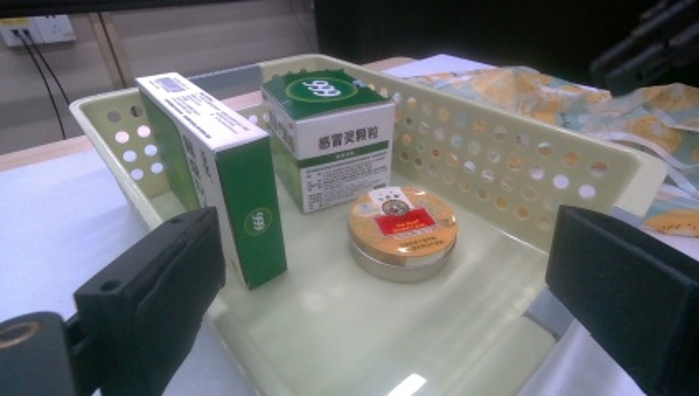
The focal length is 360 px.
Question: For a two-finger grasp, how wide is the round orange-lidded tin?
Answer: approximately 0.065 m

